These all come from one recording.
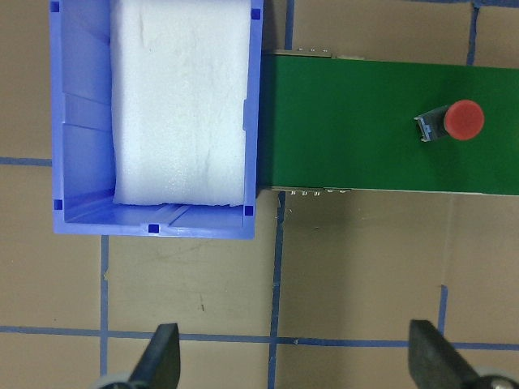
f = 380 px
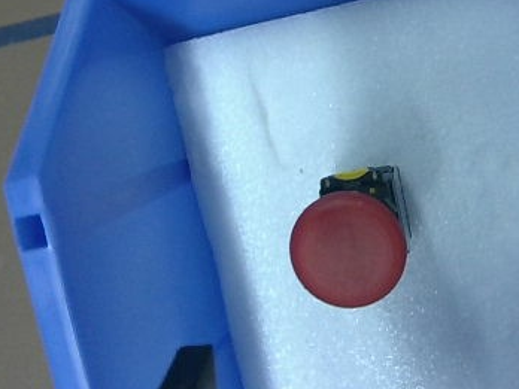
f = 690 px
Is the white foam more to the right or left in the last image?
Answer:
right
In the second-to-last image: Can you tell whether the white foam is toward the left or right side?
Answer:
left
